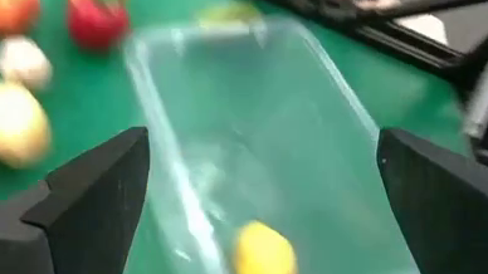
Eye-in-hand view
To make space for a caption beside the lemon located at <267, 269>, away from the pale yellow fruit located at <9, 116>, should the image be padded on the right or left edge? right
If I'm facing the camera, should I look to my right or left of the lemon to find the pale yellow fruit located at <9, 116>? right
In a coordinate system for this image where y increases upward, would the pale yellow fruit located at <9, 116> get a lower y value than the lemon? no
